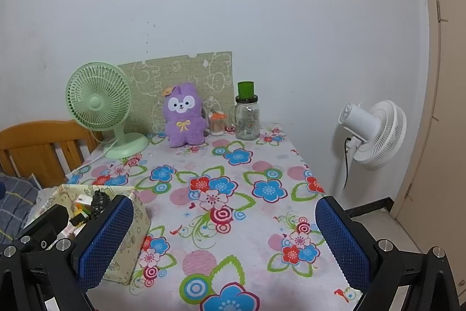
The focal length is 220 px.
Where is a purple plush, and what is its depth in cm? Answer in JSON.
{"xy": [186, 124], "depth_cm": 69.9}
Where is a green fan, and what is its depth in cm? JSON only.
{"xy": [99, 92], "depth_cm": 54.5}
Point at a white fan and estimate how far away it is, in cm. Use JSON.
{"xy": [377, 129], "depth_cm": 67.3}
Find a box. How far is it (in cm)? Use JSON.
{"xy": [122, 265], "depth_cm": 26.8}
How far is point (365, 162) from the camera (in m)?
0.697
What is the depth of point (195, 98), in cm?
73.3
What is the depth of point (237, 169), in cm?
57.8
